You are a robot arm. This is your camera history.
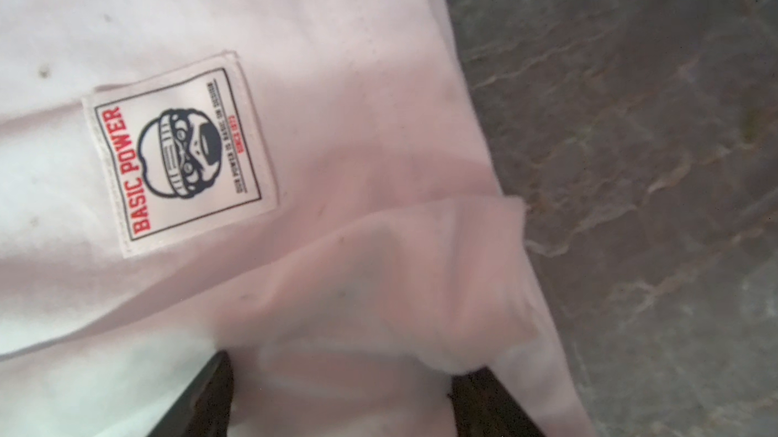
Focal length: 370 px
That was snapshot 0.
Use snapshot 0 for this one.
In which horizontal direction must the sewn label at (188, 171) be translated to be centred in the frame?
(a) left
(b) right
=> (b)
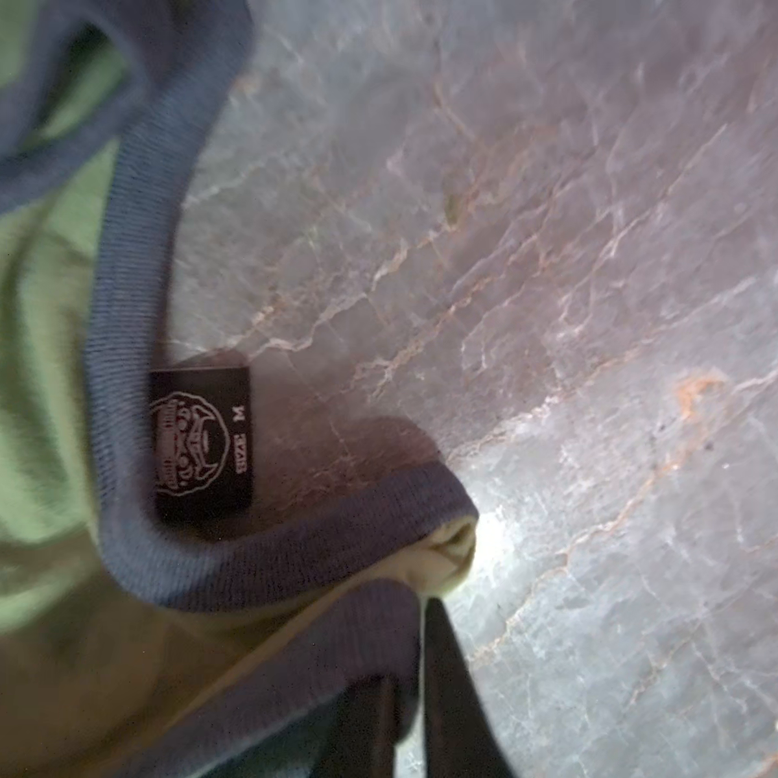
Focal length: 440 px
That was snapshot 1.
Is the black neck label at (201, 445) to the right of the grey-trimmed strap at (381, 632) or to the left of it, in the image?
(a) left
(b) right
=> (a)
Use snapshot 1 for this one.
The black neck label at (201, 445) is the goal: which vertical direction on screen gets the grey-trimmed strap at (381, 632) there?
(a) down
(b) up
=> (b)
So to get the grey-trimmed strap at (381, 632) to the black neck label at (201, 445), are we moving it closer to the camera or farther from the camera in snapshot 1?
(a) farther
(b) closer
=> (a)
